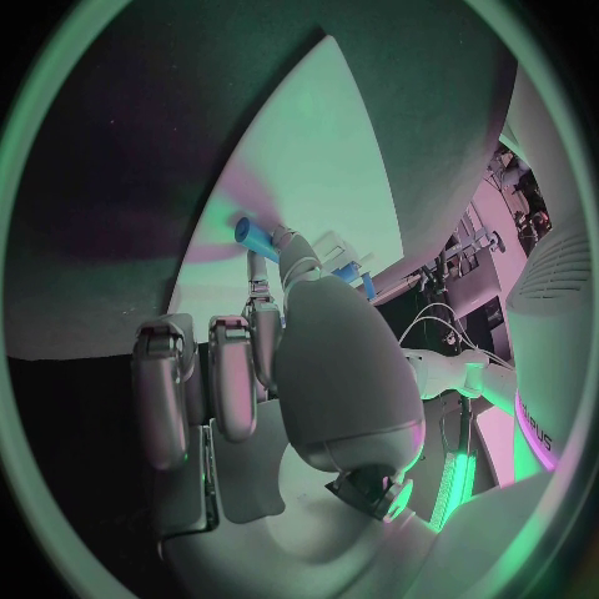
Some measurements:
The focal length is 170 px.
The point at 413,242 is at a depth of 28.9 cm.
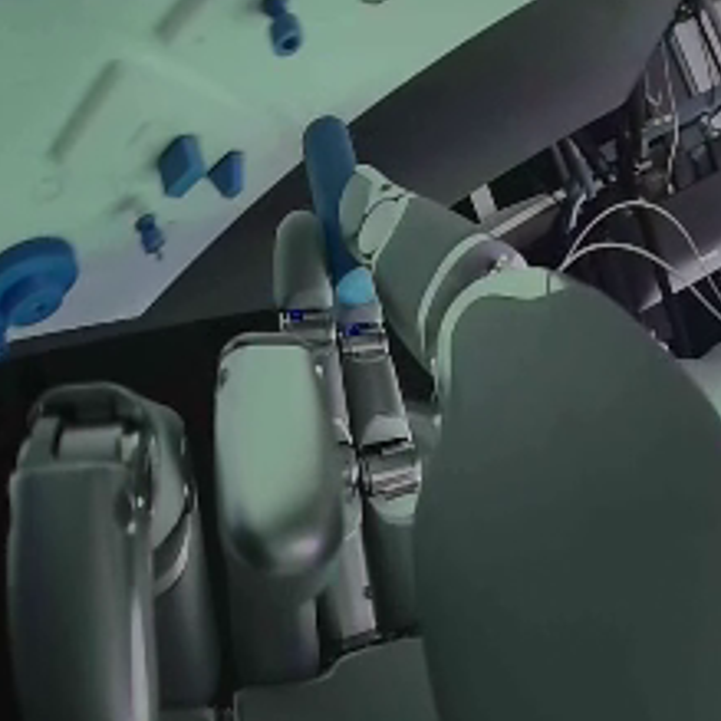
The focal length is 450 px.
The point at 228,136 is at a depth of 23.2 cm.
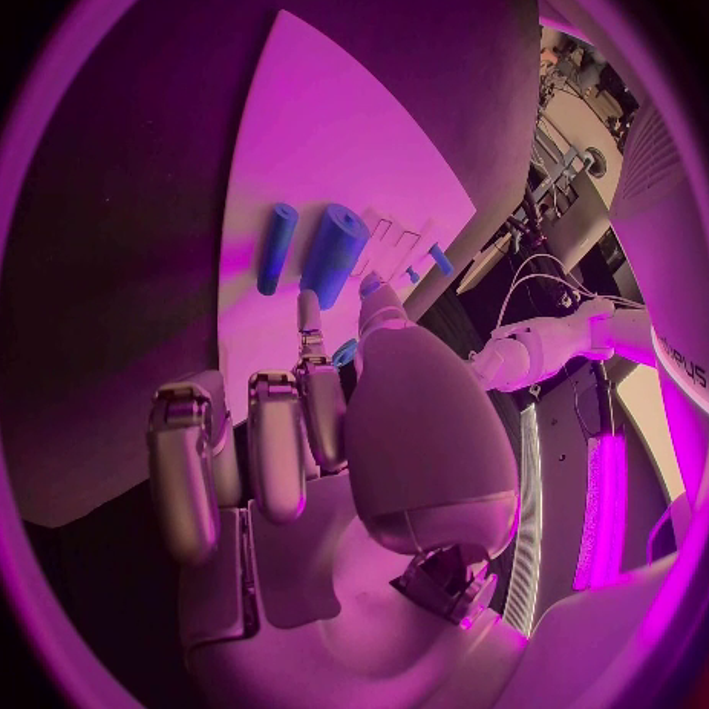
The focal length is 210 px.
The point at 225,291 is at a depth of 12.0 cm.
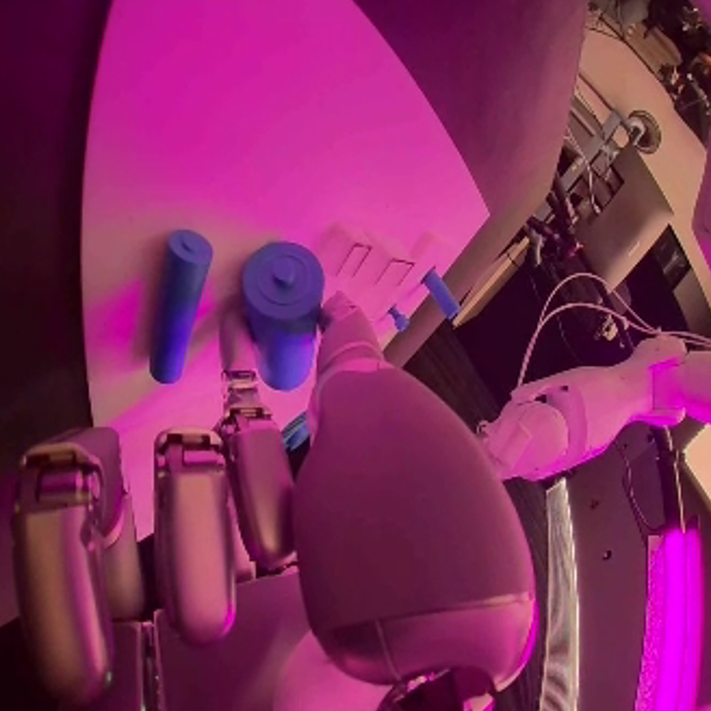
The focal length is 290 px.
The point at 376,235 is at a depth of 17.3 cm.
